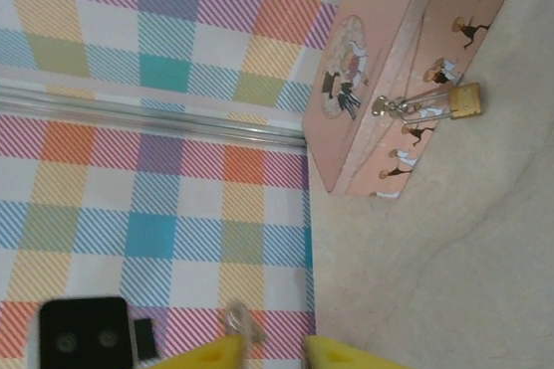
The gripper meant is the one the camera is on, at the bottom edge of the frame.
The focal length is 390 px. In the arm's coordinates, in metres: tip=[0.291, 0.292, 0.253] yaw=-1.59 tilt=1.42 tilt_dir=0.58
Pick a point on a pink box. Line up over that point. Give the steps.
Pink box: at (373, 79)
Where the gripper would land: right of the image
Error right in the image: about -0.146 m
Error up in the image: about 0.277 m
Image right, in the arm's axes = (cos(yaw), sin(yaw)) = (cos(-1.59), sin(-1.59)) = (-0.019, -1.000)
Image up, in the arm's axes = (-sin(yaw), cos(yaw)) = (1.000, -0.019)
Move = error right * image right + error up * image up = -0.146 * (-0.019, -1.000) + 0.277 * (1.000, -0.019) = (0.280, 0.141) m
Goal = tip + move = (0.291, 0.292) + (0.280, 0.141) = (0.571, 0.433) m
Distance to move = sqrt(0.280^2 + 0.141^2) = 0.313 m
Lined up to begin with (within 0.02 m)? 0.313 >= 0.02, so no
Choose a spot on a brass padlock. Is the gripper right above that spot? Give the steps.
Brass padlock: at (463, 99)
Where the gripper would land: right of the image
Error right in the image: about -0.116 m
Error up in the image: about 0.239 m
Image right, in the arm's axes = (cos(yaw), sin(yaw)) = (cos(-1.59), sin(-1.59)) = (-0.019, -1.000)
Image up, in the arm's axes = (-sin(yaw), cos(yaw)) = (1.000, -0.019)
Move = error right * image right + error up * image up = -0.116 * (-0.019, -1.000) + 0.239 * (1.000, -0.019) = (0.241, 0.111) m
Goal = tip + move = (0.291, 0.292) + (0.241, 0.111) = (0.532, 0.403) m
Distance to move = sqrt(0.241^2 + 0.111^2) = 0.265 m
Lined up (within 0.02 m)? 0.265 >= 0.02, so no
